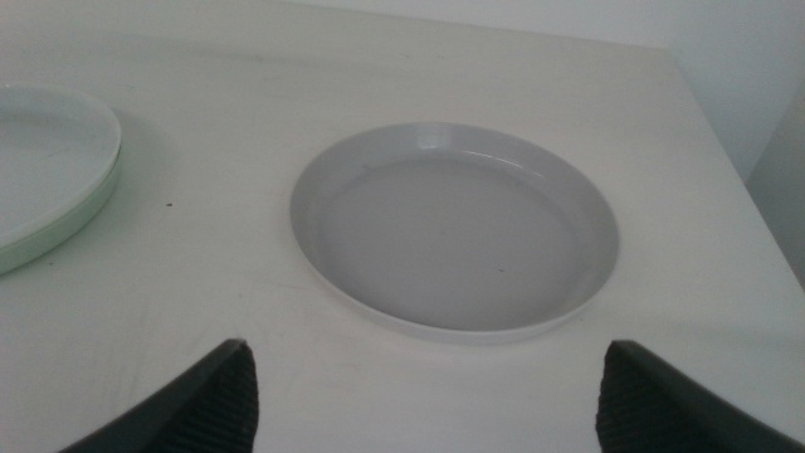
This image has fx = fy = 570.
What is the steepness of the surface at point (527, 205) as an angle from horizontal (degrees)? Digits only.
1

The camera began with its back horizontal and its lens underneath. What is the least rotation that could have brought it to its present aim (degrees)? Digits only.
51

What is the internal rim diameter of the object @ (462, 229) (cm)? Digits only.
16

